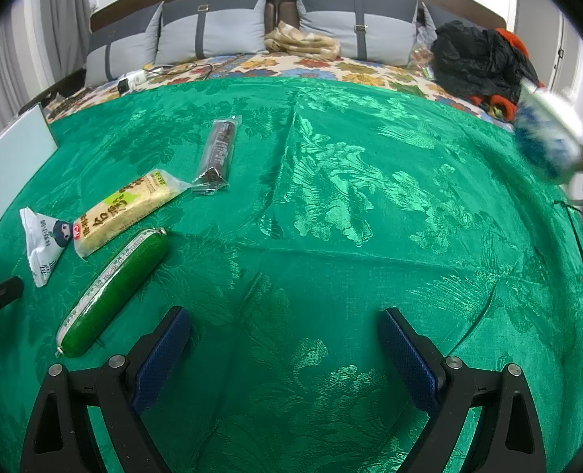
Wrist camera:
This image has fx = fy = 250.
range to the spot at pixel (x=101, y=197) (m)	0.17
range to the spot at pixel (x=151, y=233) (m)	0.12
range to the spot at pixel (x=186, y=424) (m)	0.08
range to the spot at pixel (x=226, y=169) (m)	0.18
range to the spot at pixel (x=372, y=62) (m)	0.84
range to the spot at pixel (x=424, y=183) (m)	0.18
line length the spot at pixel (x=372, y=62) to the spot at pixel (x=186, y=424) (m)	1.21
camera range to the spot at pixel (x=353, y=59) (m)	0.85
